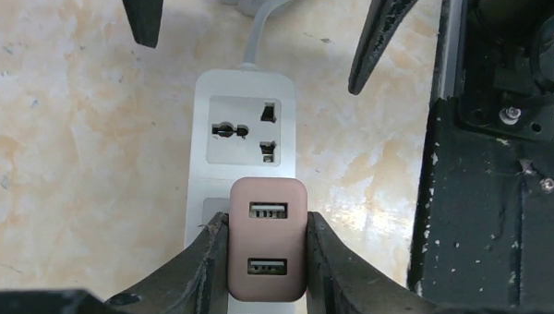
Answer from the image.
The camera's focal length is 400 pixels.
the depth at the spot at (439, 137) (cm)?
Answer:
About 28.5 centimeters
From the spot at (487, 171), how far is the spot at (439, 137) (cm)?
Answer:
About 3.9 centimeters
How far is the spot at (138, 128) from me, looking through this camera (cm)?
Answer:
About 27.3 centimeters
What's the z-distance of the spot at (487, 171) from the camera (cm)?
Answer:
About 27.7 centimeters
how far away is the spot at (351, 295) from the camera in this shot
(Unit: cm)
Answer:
About 7.4 centimeters
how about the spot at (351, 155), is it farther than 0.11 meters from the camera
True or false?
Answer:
True
